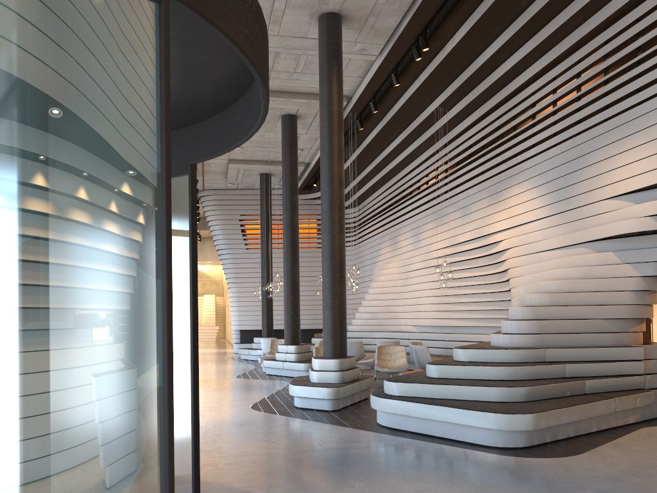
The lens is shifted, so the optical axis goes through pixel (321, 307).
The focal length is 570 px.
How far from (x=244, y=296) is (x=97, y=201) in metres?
19.9

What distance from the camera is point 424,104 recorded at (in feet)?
39.1

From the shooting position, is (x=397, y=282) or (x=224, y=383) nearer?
(x=224, y=383)

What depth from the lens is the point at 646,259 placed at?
23.8 feet

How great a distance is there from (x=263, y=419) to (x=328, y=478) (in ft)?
9.49

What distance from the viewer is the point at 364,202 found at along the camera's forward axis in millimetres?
19884

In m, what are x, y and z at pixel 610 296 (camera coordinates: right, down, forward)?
(3.78, -0.14, 7.40)

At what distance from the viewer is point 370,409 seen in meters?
8.19

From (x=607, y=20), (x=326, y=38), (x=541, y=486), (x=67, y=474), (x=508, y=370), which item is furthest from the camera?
(x=326, y=38)

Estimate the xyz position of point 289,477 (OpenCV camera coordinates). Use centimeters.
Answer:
(-27, 142, 472)

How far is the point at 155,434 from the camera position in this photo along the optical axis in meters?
1.83

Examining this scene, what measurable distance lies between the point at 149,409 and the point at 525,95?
968 centimetres

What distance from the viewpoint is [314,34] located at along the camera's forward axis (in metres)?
9.36

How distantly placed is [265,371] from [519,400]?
8516mm

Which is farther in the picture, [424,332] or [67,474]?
[424,332]

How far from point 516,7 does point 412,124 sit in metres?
4.84

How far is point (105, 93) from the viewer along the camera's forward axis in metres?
1.72

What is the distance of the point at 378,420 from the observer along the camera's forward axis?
702cm

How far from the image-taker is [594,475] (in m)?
4.64

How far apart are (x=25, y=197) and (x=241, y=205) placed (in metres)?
20.0

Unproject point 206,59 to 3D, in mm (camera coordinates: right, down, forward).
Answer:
(-614, -1325, 3020)

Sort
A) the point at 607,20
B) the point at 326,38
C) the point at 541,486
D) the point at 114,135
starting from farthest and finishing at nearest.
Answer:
1. the point at 326,38
2. the point at 607,20
3. the point at 541,486
4. the point at 114,135

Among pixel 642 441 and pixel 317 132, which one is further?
pixel 317 132
